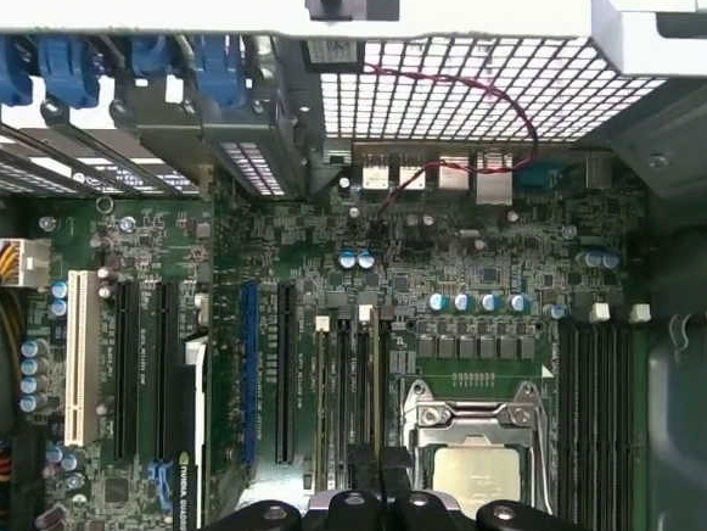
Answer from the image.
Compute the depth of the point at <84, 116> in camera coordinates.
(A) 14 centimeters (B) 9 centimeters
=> (A)
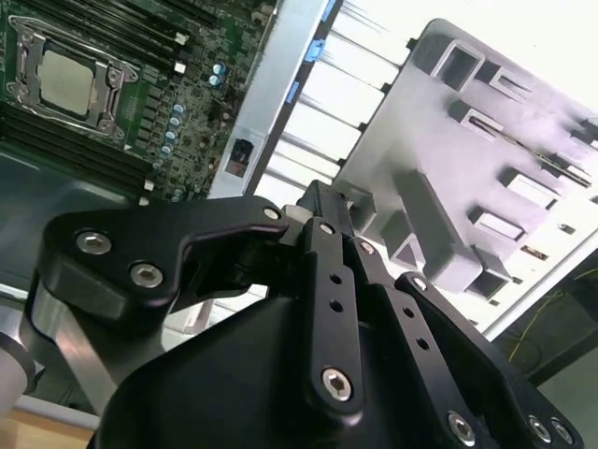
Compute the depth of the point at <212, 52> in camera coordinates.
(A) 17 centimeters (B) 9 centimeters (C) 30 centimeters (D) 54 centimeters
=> (C)
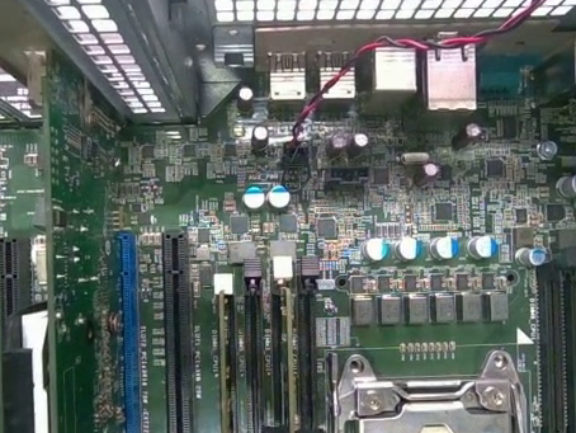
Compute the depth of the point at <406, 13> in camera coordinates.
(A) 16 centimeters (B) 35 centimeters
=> (A)
